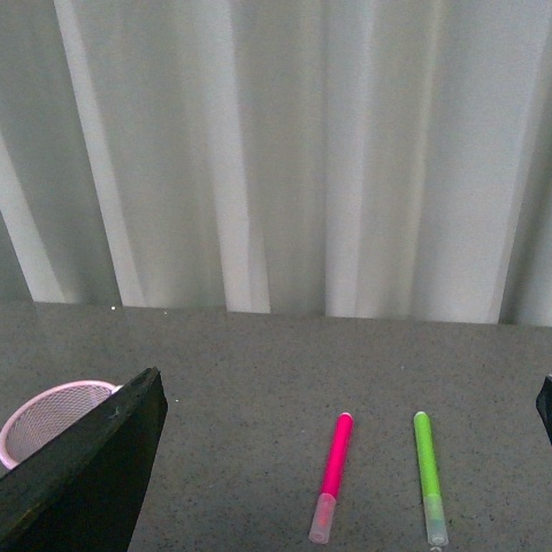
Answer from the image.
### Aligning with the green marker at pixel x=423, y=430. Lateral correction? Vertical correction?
Right 10.5 cm, down 28.0 cm

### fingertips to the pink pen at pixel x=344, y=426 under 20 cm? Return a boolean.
False

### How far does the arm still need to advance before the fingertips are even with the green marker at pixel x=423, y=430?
Approximately 23.8 cm

